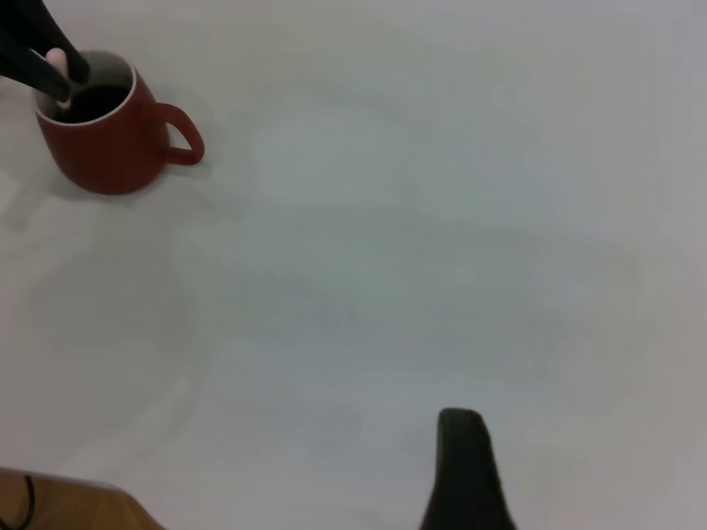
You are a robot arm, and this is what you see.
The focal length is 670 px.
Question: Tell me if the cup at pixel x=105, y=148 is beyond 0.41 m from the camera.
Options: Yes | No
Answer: Yes

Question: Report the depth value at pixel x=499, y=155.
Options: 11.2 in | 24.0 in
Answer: 24.0 in

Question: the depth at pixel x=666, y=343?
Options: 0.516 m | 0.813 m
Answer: 0.516 m

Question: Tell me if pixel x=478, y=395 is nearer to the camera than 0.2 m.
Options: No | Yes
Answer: No

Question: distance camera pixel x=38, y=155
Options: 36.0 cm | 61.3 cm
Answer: 61.3 cm

